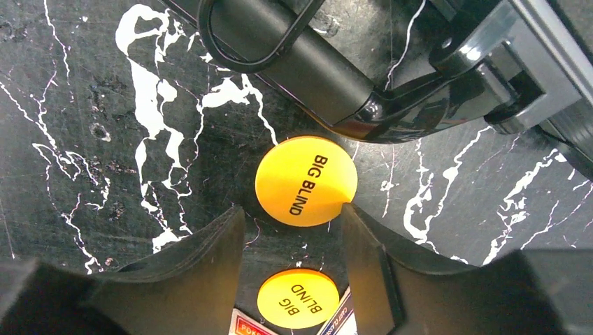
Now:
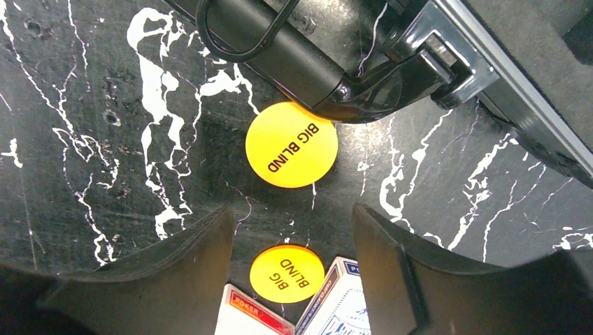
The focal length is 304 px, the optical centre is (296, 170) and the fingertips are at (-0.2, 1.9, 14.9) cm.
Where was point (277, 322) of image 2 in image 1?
out of view
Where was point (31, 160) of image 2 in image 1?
[10, 178]
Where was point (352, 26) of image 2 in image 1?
[383, 27]
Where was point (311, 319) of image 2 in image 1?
out of view
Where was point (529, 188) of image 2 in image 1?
[571, 209]
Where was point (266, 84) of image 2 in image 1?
[279, 95]
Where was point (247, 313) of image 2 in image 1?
out of view
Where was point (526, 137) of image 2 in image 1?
[582, 157]
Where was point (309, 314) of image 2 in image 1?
out of view
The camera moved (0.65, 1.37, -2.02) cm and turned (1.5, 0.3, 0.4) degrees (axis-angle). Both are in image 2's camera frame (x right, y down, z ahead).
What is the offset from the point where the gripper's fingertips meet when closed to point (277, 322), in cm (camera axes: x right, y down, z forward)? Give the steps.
In image 1: out of view, so can't triangulate
Estimated depth ≈ 21.3 cm
Right of the camera = (x - centre x) × depth / focal length = (277 - 296) × 21.3 / 304 = -1.3 cm
Down from the camera = (y - centre y) × depth / focal length = (322 - 170) × 21.3 / 304 = 10.7 cm
From the fingertips = (right, down, depth) - fingertips = (-1.3, 10.7, 21.3) - (-0.2, 1.9, 14.9) = (-1.1, 8.8, 6.4) cm
Between the fingers? no
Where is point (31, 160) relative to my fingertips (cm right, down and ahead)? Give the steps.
In image 1: (10, 178)
Lens distortion: small
With the camera's turn undone = (10, 178) rotated by (-1.5, -0.3, -0.4) degrees = (7, 188)
Shift in y = 188 - 160 = 28 px
Pixels from centre = 188 - 170 = 18 px
Depth = (focal length × move down - pixels from centre × move ahead) / shift = (304 × 1.37 - 18 × (-2.02)) / 28 = (416.48 - (-36.36)) / 28 = 452.84 / 28 = 16.2 cm
Right of the camera ≈ -14.3 cm
Down from the camera ≈ -0.6 cm
From the fingertips = (right, down, depth) - fingertips = (-14.3, -0.6, 16.2) - (-0.2, 1.9, 14.9) = (-14.1, -2.5, 1.3) cm
Between the fingers? no
